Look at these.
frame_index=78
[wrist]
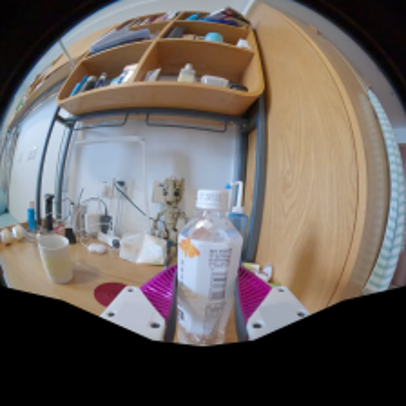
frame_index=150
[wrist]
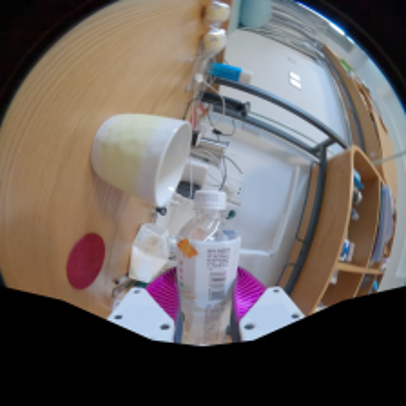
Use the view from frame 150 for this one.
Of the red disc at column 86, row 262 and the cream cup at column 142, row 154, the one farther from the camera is the red disc.
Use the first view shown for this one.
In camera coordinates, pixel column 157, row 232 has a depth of 506 mm.
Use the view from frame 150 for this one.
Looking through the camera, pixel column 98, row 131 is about 117 mm away.
